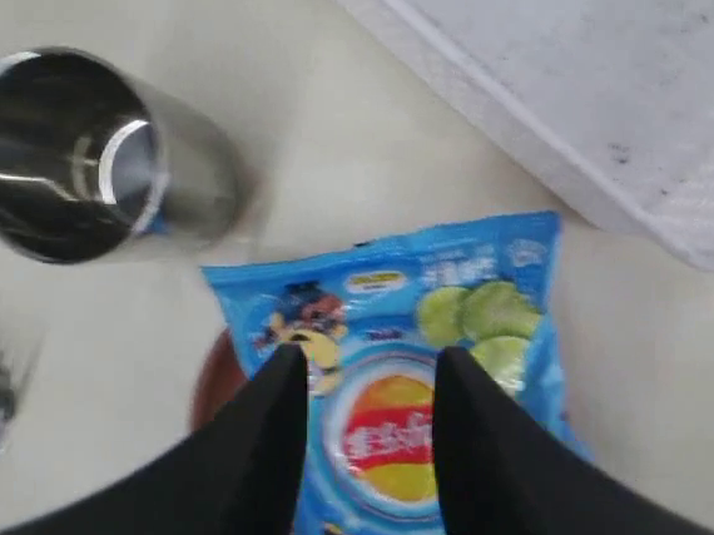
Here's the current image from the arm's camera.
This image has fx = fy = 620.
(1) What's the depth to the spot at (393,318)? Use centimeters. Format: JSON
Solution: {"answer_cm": 22}
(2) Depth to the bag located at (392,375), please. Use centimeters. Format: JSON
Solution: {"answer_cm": 21}
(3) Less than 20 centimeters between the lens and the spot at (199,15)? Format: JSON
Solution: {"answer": false}
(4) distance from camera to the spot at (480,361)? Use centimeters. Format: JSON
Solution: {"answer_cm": 21}
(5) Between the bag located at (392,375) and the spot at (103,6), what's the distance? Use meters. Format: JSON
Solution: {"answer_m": 0.20}
